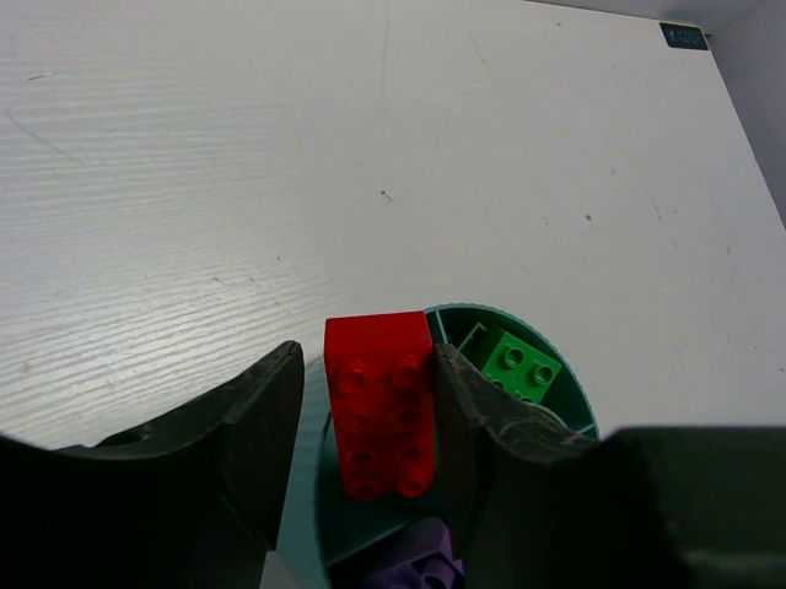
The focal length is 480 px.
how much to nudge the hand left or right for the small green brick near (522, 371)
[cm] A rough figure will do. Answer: right by 7
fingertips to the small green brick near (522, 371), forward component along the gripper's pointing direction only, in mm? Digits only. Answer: 28
